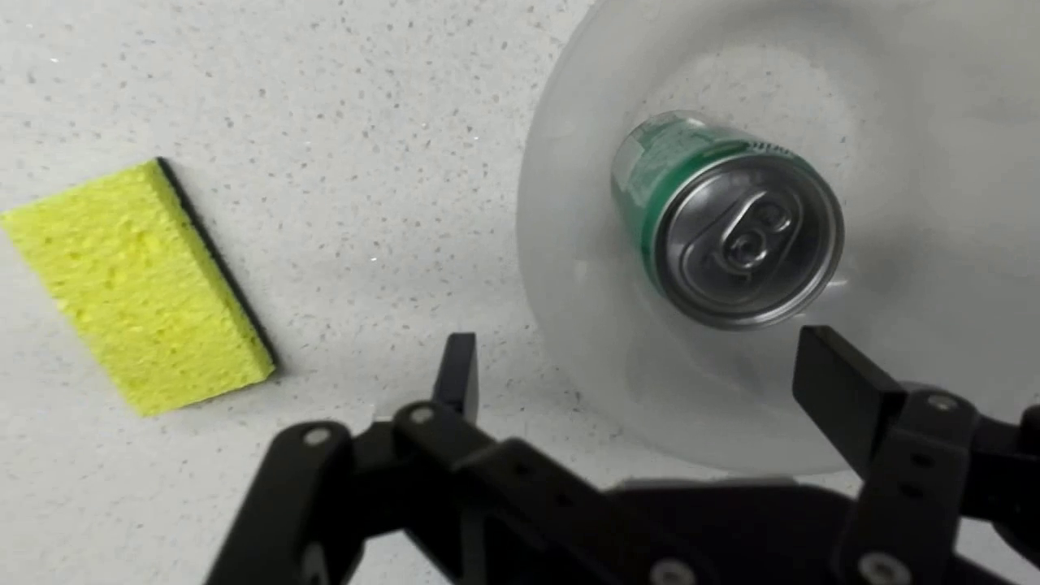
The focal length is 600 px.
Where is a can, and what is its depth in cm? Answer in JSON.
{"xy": [727, 204], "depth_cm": 18.0}
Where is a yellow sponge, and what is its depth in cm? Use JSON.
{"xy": [106, 238], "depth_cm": 26.7}
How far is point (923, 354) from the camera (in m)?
0.291
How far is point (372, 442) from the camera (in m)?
0.116
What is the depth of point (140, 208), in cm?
26.2
